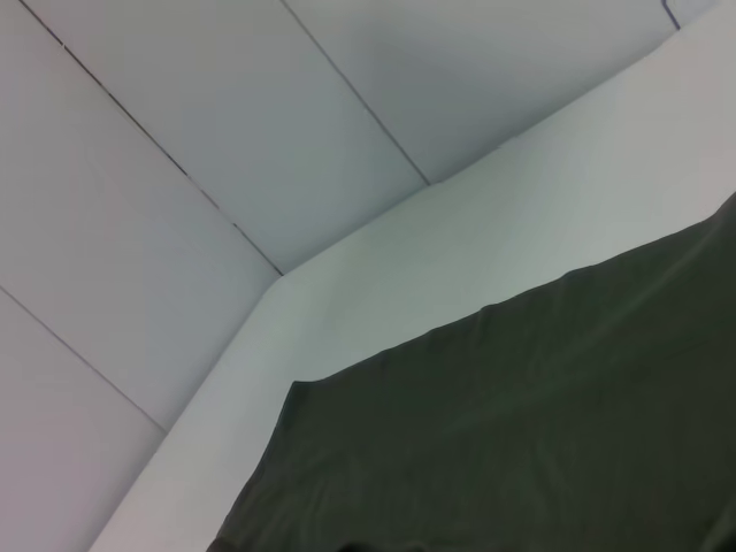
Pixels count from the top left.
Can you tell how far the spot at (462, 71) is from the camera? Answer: 921 mm
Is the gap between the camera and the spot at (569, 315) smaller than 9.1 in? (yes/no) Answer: no
